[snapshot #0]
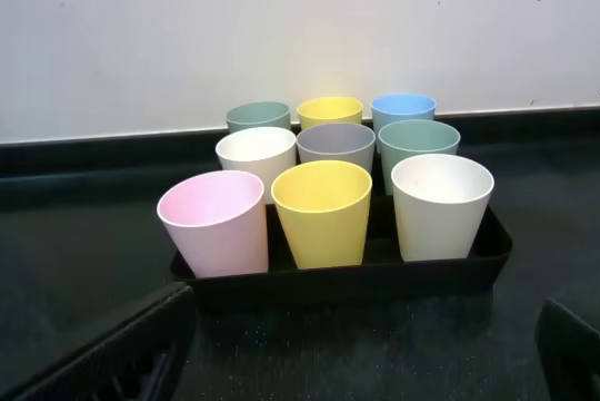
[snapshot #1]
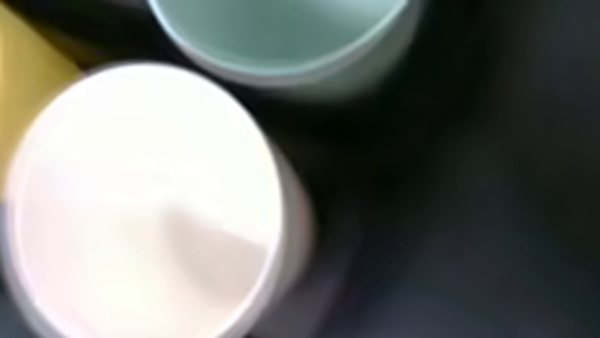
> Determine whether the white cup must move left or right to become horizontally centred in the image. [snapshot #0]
left
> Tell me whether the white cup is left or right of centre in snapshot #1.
left
